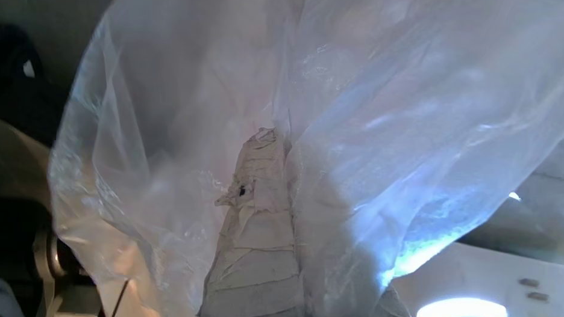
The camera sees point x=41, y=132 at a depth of 13.6 inches.
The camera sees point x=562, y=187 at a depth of 28.4 inches.
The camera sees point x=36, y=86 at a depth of 14.8 inches.
